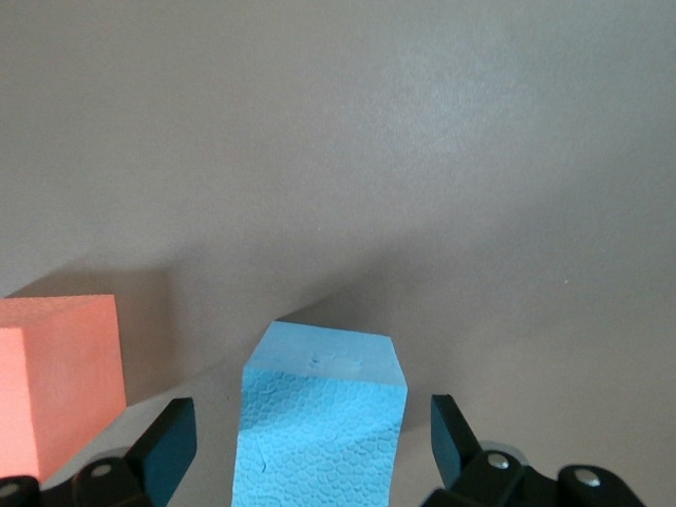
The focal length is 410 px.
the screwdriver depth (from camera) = Not in this picture
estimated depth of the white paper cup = Not visible
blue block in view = Yes
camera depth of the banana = Not found
